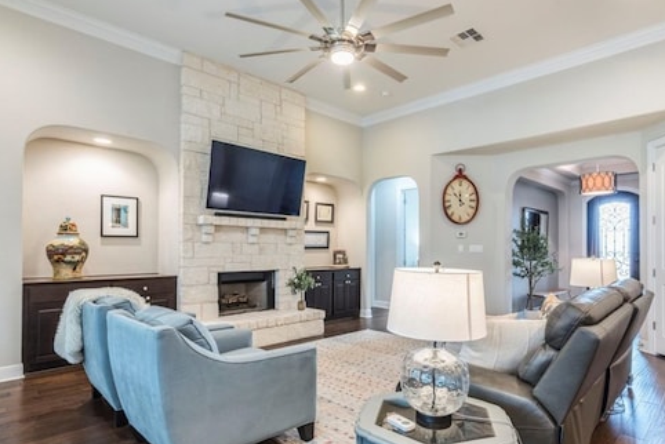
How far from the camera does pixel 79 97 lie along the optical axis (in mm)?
4327

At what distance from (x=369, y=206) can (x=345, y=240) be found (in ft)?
2.73

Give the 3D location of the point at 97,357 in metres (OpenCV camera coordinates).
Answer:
(-1.68, 0.98, 2.86)

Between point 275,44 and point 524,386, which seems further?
point 275,44

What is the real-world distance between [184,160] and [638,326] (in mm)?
4866

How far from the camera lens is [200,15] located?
4153 millimetres

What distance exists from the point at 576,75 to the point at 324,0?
3.19 meters

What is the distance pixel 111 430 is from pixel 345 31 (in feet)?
10.9

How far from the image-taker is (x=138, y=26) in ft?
14.6

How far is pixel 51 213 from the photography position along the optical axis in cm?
471

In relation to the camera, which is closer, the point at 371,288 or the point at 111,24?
the point at 111,24

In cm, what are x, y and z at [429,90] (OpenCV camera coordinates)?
(147, -196, 589)

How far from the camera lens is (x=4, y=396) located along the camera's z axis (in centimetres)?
339

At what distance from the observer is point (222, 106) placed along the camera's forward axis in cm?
530

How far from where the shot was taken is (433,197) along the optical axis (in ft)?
20.5

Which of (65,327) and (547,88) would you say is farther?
(547,88)

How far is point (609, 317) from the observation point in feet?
6.55

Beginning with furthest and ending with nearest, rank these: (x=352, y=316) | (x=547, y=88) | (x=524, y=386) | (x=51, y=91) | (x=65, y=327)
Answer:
(x=352, y=316) > (x=547, y=88) > (x=51, y=91) > (x=65, y=327) > (x=524, y=386)

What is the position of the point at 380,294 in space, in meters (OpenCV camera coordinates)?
(1.08, 1.63, 8.64)

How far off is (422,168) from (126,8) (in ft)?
14.4

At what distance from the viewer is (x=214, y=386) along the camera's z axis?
211 cm

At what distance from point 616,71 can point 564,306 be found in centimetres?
387

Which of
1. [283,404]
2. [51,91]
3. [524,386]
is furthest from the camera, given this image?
[51,91]
